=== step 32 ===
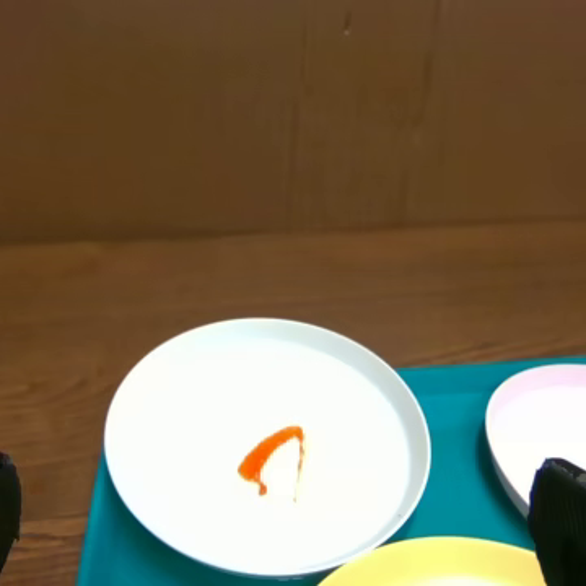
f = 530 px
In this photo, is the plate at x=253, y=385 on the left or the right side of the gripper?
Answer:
left
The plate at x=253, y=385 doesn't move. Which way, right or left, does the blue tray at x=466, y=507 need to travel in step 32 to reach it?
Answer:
left
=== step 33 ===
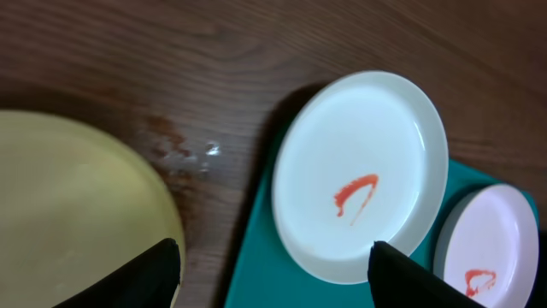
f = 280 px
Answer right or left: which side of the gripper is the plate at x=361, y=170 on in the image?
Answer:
right
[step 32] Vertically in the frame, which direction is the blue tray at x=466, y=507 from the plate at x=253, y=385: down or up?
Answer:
down
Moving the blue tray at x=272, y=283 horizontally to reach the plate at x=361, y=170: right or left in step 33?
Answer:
right
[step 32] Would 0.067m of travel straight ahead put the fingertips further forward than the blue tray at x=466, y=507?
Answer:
nope
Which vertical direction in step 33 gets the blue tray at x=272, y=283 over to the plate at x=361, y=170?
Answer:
up
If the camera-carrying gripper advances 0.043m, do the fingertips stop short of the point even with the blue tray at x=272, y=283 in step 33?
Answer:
yep
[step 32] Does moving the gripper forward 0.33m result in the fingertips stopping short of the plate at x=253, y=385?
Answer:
nope
